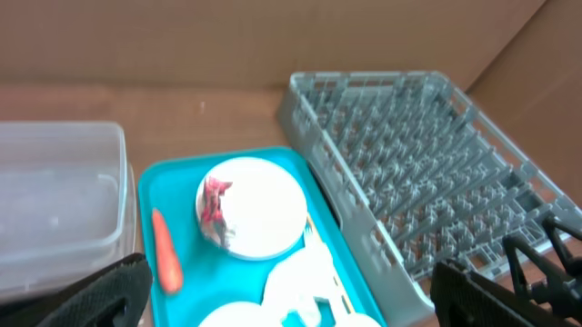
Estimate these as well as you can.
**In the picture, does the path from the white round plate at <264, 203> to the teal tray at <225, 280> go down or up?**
down

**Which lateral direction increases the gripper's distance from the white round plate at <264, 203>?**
right

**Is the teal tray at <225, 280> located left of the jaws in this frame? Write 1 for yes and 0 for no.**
1

